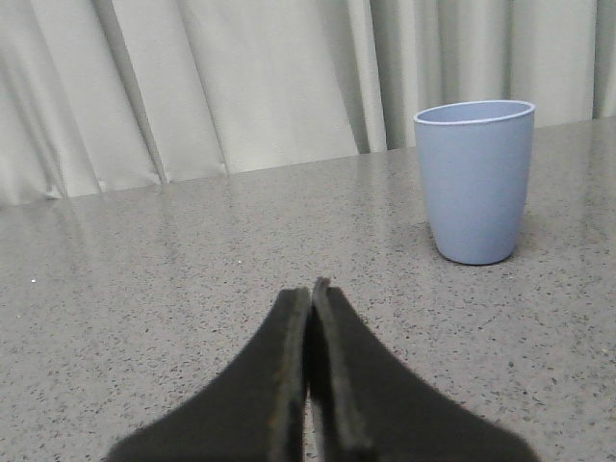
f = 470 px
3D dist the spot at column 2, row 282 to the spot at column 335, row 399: 17.7 inches
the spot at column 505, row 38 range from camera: 26.9 inches
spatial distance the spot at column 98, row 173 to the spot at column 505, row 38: 24.0 inches
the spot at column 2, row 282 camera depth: 16.7 inches
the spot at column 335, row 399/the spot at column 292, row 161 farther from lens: The spot at column 292, row 161
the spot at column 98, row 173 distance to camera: 26.1 inches
